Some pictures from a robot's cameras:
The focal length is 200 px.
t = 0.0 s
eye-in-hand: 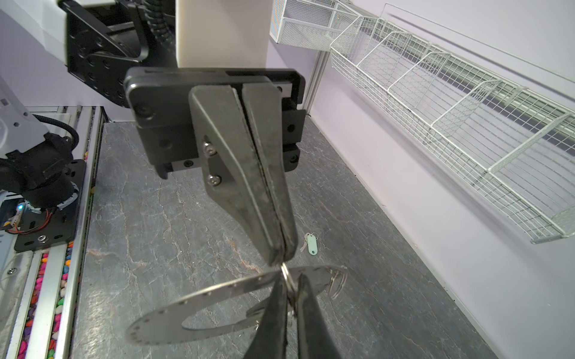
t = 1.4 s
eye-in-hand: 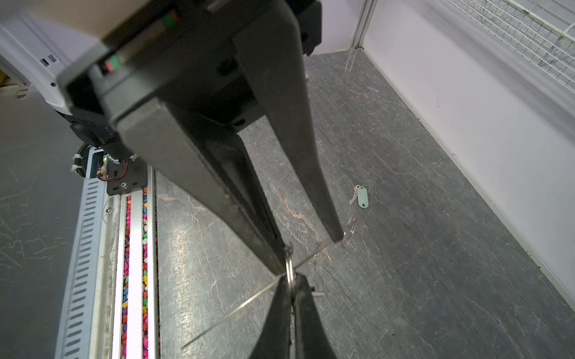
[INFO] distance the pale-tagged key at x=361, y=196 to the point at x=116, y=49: 45 centimeters
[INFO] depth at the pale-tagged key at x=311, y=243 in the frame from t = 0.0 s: 49 centimeters
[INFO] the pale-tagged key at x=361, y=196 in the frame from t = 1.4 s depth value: 45 centimeters
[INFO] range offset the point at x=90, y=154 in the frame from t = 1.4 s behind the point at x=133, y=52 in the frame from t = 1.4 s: 39 centimeters
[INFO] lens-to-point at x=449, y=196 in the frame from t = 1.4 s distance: 47 centimeters
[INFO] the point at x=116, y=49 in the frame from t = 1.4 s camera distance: 6 centimeters
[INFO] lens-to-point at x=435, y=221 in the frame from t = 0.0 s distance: 53 centimeters
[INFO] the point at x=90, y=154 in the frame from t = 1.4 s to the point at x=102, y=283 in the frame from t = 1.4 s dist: 27 centimeters
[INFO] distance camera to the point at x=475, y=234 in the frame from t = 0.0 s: 46 centimeters
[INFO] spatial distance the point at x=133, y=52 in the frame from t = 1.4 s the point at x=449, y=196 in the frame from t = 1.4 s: 60 centimeters
